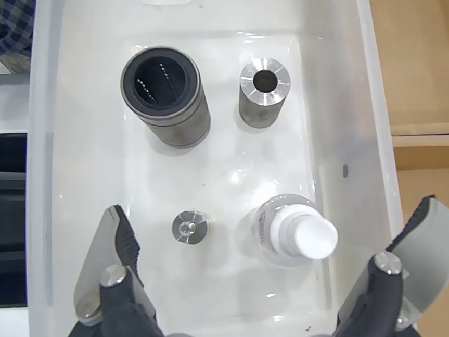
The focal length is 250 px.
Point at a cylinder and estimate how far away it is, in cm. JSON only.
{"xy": [162, 87], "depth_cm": 18.5}
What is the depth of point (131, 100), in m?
0.155
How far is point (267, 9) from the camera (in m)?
0.215
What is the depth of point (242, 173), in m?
0.227
